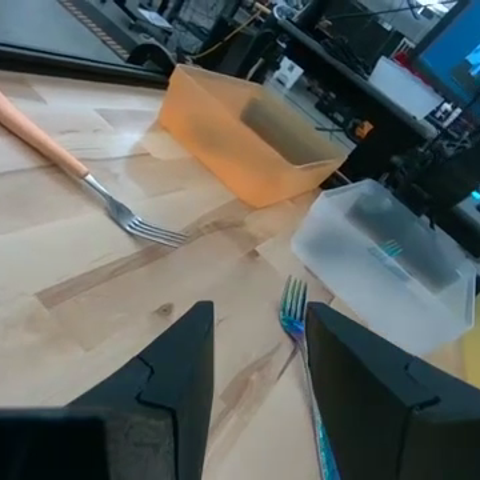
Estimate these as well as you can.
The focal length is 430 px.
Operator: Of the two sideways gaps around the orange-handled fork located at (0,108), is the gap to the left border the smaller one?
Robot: Yes
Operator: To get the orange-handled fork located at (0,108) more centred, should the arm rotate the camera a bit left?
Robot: Yes
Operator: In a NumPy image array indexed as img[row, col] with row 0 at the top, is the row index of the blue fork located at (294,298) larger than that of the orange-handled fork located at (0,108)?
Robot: Yes
